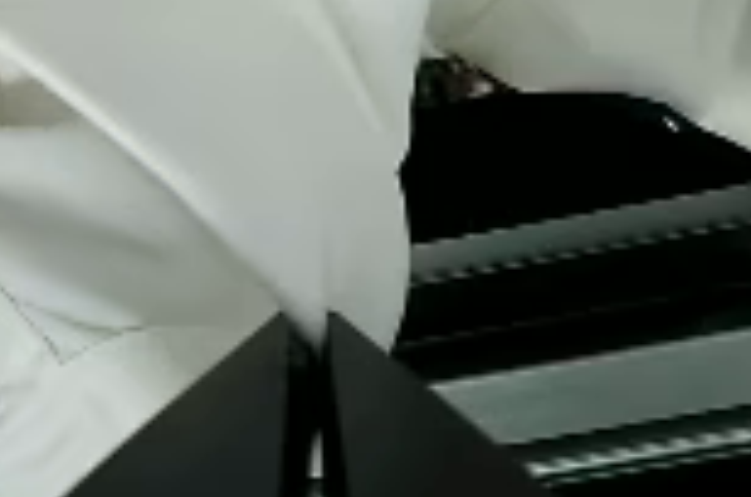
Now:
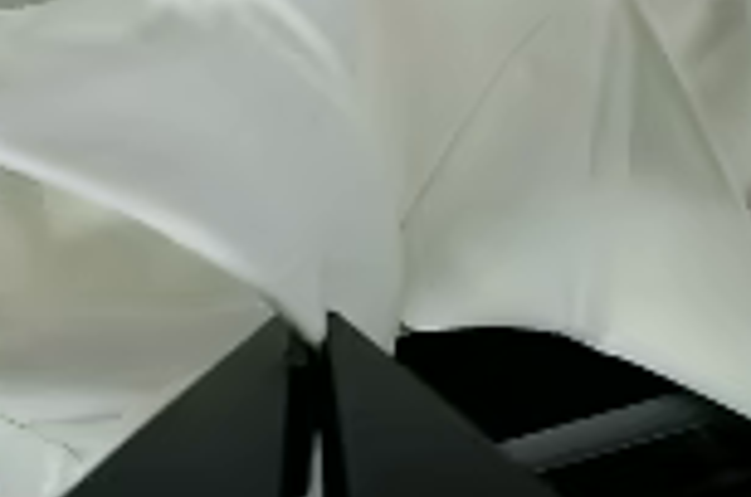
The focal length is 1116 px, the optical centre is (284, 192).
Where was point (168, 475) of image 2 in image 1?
on the gripper
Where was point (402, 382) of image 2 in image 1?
on the gripper
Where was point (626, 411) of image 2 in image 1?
[706, 199]
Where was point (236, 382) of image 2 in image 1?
on the gripper
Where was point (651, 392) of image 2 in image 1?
[736, 181]
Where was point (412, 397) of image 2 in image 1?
on the gripper
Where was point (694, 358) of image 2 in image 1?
out of view
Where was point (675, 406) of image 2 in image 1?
out of view
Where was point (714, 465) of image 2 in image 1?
out of view
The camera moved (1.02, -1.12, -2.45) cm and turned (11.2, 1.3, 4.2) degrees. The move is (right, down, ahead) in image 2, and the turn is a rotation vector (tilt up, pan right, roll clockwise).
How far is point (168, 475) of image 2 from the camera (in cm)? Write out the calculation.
Same point in image 1: it moves with the camera, so can't triangulate
Estimated depth ≈ 13.7 cm
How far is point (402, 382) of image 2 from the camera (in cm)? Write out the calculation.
Same point in image 1: it moves with the camera, so can't triangulate
Estimated depth ≈ 16.4 cm
